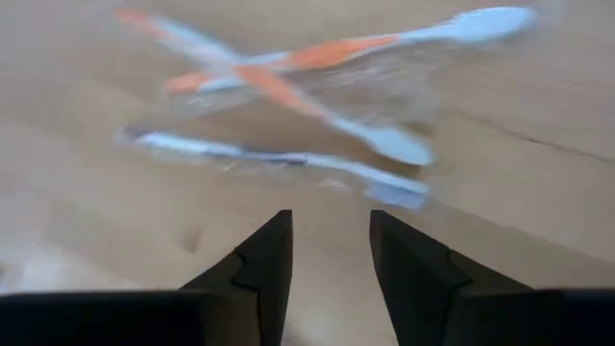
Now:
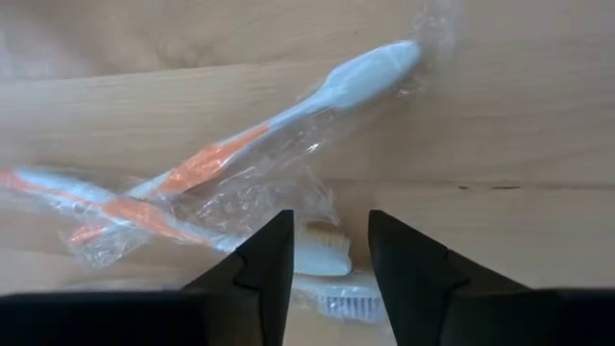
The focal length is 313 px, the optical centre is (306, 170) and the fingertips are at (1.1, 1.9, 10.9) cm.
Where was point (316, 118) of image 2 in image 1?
[435, 45]
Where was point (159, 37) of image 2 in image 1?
out of view
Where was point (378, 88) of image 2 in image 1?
[489, 37]
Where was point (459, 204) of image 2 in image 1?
[502, 144]
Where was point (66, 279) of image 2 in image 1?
[140, 121]
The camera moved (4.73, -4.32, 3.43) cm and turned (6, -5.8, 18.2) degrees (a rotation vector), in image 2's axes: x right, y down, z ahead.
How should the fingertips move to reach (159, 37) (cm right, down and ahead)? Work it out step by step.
Same point in image 1: out of view, so can't triangulate
Depth by eye ≈ 12.5 cm
Right of the camera = (x − centre x) × depth / focal length = (159 − 306) × 12.5 / 313 = -5.9 cm
Down from the camera = (y − centre y) × depth / focal length = (37 − 170) × 12.5 / 313 = -5.3 cm
Offset = (right, down, depth) − fingertips = (-5.9, -5.3, 12.5) − (1.1, 1.9, 10.9) = (-7.0, -7.2, 1.6) cm
Between the fingers? no
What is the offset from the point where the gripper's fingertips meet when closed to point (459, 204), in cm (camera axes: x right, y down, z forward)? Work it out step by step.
Same point in image 1: (502, 144)
Lens distortion: small
With the camera's turn undone = (502, 144) rotated by (-6, 5.8, -18.2) degrees = (531, 107)
Shift in y = 107 − 204 = -97 px
Pixels from centre = 107 − 170 = -63 px
Depth = (focal length × move down − pixels from centre × move ahead) / shift = (313 × (-4.32) − (-63) × 3.43) / (-97) = (-1352.16 − (-216.09)) / (-97) = -1136.07 / (-97) = 11.7 cm
Right of the camera = (x − centre x) × depth / focal length = (459 − 306) × 11.7 / 313 = 5.7 cm
Down from the camera = (y − centre y) × depth / focal length = (204 − 170) × 11.7 / 313 = 1.3 cm
Offset = (right, down, depth) − fingertips = (5.7, 1.3, 11.7) − (1.1, 1.9, 10.9) = (4.6, -0.6, 0.8) cm
Between the fingers? maybe
